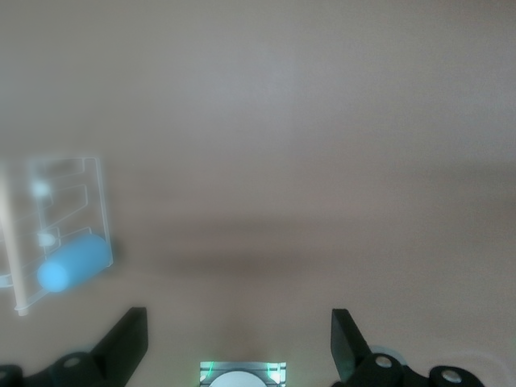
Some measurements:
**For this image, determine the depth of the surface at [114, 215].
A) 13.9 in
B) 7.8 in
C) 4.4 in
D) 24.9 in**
D

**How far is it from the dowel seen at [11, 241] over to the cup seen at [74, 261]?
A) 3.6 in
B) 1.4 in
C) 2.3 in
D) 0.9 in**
A

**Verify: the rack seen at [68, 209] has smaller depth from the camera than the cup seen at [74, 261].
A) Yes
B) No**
B

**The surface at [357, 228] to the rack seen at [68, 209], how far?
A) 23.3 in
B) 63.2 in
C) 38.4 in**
A

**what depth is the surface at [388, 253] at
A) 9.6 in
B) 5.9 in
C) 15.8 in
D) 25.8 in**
D

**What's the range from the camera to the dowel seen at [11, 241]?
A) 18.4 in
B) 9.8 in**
A

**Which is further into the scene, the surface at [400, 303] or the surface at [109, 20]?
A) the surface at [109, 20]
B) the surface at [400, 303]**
B

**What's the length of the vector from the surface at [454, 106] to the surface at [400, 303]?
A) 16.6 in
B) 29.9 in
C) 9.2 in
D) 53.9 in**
A

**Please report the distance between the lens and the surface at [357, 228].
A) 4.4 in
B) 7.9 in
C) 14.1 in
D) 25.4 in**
D

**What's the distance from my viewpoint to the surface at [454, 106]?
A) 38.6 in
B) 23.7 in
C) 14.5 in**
B

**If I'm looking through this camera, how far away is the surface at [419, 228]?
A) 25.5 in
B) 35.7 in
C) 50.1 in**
A

